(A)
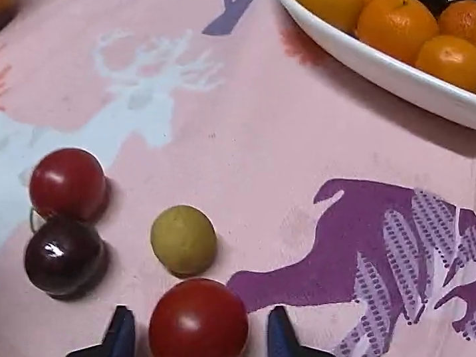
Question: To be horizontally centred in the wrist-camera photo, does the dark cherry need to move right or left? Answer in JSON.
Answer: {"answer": "right"}

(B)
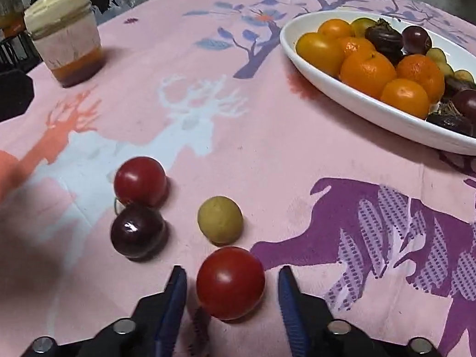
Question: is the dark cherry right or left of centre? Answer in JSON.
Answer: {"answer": "left"}

